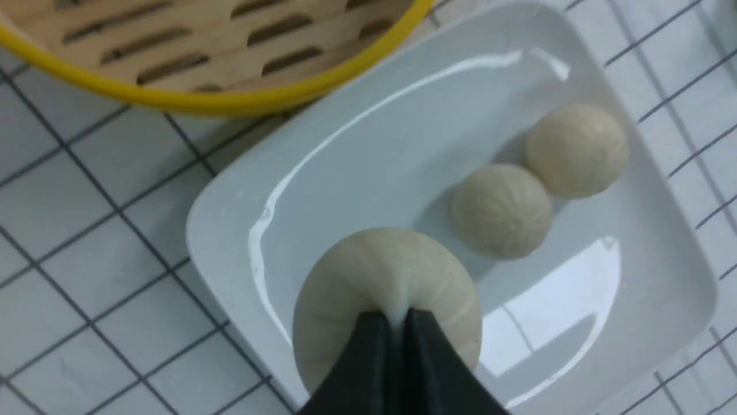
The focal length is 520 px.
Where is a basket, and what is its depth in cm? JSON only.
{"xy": [205, 56], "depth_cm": 23.2}
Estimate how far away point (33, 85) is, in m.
0.239
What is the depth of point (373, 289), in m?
0.114
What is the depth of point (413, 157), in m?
0.278
